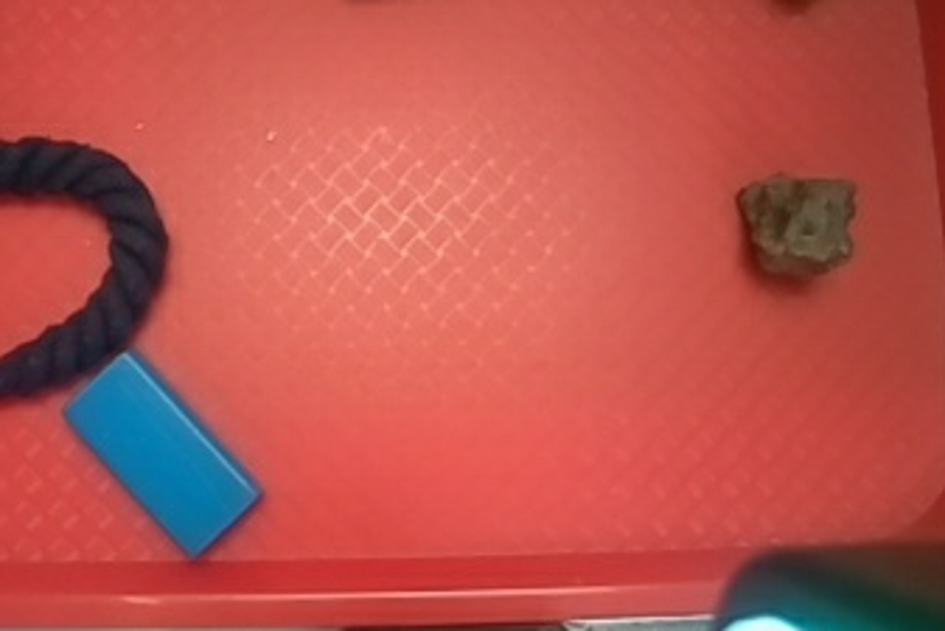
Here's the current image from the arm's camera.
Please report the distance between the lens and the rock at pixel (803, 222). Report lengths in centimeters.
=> 28.3 centimeters.
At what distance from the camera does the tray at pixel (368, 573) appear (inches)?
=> 11.3 inches.
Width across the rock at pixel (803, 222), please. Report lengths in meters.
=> 0.032 meters.
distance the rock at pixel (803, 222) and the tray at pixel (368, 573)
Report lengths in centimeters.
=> 17.3 centimeters.
